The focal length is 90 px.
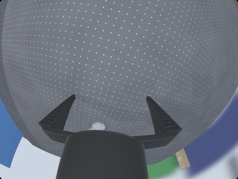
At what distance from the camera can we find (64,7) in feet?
0.216

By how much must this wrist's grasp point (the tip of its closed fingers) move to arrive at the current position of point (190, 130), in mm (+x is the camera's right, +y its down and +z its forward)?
(284, 142, 116)

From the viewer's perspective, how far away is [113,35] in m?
0.093

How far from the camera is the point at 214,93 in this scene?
0.518 feet

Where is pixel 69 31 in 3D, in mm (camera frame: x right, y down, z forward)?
(-61, -70, 85)

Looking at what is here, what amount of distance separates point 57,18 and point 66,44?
3.9cm

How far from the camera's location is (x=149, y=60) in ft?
0.366

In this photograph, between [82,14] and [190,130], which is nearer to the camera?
[82,14]

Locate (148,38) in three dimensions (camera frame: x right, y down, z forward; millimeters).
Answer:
(37, -62, 96)

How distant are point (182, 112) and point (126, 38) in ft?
0.656

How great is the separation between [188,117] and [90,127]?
254 millimetres

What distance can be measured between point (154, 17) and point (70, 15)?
0.332ft

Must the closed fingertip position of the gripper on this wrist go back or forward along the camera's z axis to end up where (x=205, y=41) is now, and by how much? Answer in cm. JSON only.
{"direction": "back", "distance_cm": 4.1}

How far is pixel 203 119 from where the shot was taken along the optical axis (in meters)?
0.221

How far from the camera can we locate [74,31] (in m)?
0.086

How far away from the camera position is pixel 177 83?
5.22 inches

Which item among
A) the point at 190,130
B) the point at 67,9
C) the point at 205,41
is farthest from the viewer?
the point at 190,130

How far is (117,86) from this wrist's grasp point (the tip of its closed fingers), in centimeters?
2.0

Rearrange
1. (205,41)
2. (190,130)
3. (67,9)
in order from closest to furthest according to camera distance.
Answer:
(67,9) → (205,41) → (190,130)

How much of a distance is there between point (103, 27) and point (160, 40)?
2.84 inches

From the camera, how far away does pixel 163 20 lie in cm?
8.2

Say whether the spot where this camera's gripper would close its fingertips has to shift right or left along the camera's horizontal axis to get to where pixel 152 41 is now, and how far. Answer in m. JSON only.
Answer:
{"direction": "right", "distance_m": 0.054}

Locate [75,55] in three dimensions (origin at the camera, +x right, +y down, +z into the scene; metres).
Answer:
(-0.056, -0.044, 0.102)

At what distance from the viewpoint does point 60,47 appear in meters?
0.094

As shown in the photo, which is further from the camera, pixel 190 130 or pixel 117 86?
pixel 190 130

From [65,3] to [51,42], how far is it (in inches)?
2.15
